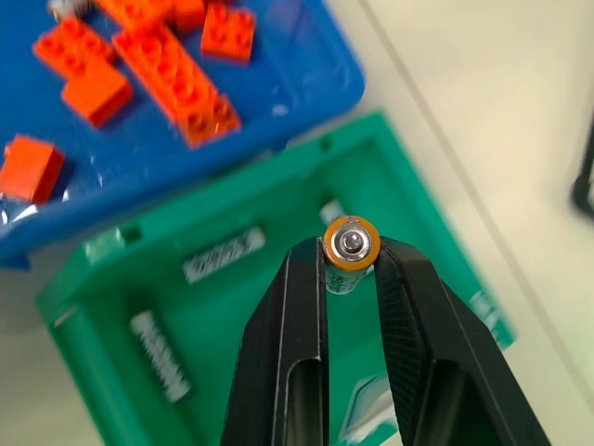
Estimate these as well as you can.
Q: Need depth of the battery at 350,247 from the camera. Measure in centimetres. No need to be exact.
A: About 9 cm
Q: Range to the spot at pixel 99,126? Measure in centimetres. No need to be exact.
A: About 21 cm
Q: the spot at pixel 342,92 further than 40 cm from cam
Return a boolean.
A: False
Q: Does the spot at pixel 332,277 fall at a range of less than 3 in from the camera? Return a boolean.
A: False
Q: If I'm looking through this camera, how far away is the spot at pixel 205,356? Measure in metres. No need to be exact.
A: About 0.19 m
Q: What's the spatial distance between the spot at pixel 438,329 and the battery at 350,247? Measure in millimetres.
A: About 34 mm
